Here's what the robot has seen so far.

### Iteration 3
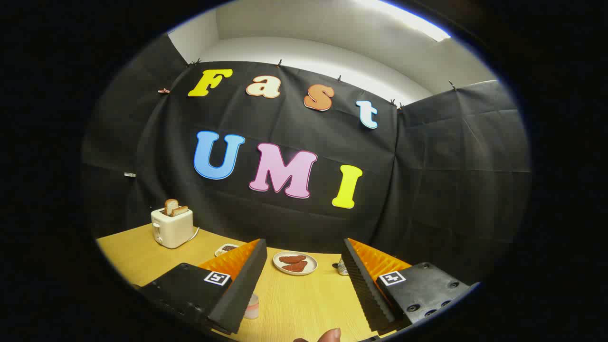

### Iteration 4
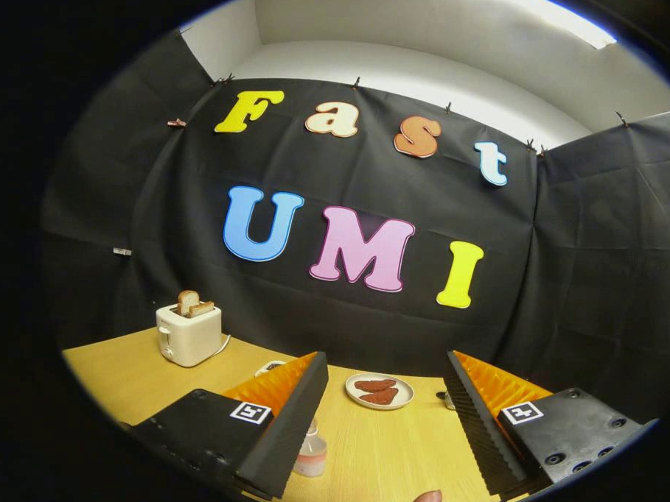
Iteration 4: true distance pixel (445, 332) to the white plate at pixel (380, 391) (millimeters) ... 399

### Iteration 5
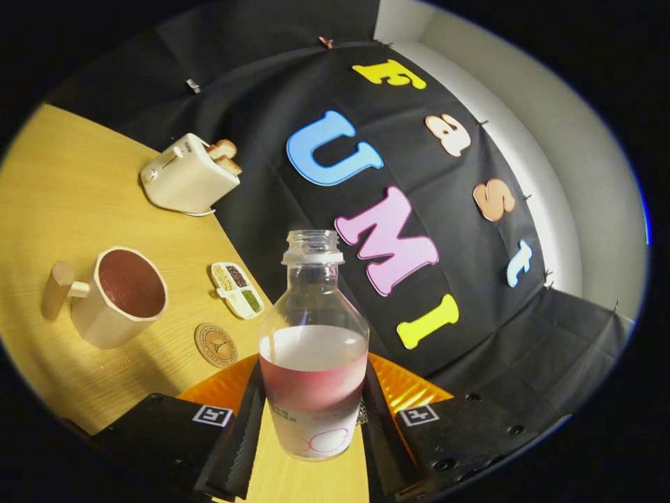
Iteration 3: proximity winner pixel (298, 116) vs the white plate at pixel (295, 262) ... white plate at pixel (295, 262)

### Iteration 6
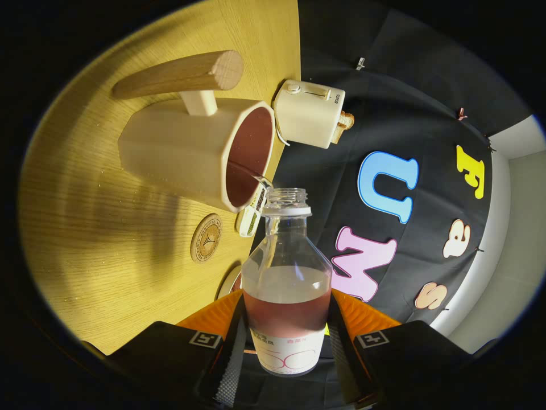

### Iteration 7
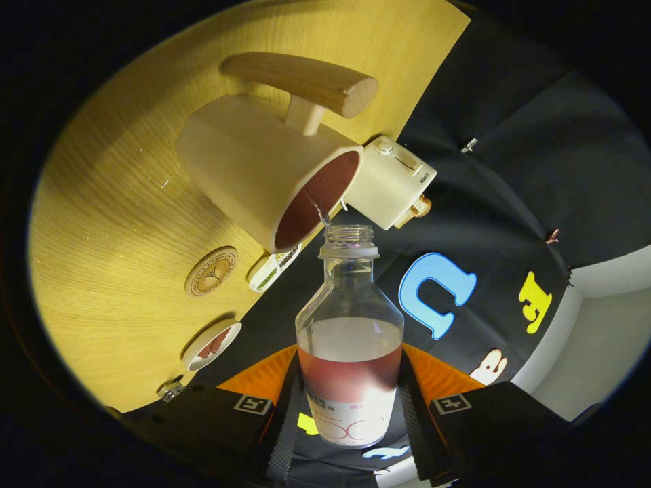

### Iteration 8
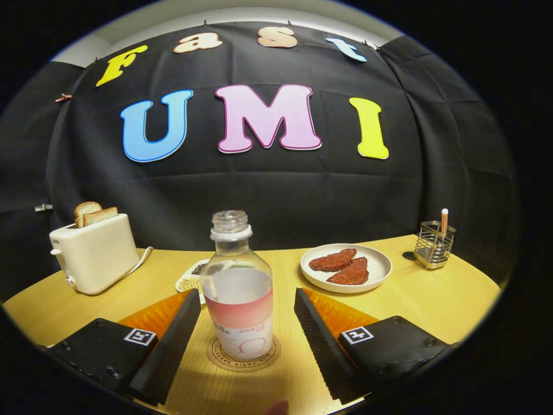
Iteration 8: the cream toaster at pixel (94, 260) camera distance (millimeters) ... 224
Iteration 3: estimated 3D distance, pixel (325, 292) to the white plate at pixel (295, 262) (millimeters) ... 228
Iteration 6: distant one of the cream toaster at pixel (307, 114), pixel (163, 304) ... cream toaster at pixel (307, 114)
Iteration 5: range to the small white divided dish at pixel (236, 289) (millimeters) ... 431
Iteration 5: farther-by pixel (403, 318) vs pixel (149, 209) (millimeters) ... 470
